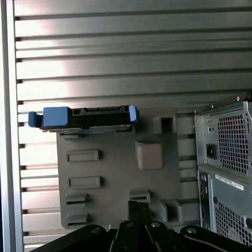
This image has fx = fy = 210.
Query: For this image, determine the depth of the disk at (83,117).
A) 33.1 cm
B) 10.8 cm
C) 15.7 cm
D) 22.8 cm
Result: D)
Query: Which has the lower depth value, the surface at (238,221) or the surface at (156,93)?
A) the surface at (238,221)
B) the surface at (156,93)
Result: A)
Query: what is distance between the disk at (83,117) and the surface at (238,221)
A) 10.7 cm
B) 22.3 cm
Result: B)
